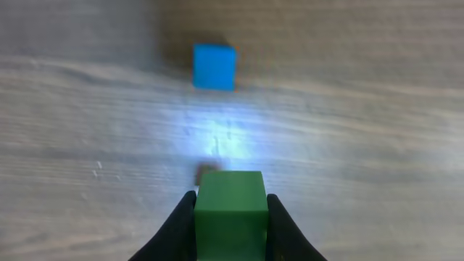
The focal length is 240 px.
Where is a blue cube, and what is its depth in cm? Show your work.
Pixel: (214, 67)
Edge pixels: (214, 43), (214, 89)
Apparent size = 89 - 43 = 46 px
Actual size ≈ 2.9 cm
Depth = focal length · actual size / apparent size = 240 · 2.9 / 46 = 15.1 cm
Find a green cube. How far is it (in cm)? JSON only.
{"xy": [231, 206], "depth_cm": 7.9}
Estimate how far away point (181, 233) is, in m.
0.065
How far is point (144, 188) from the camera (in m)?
0.211
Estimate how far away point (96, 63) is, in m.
0.173
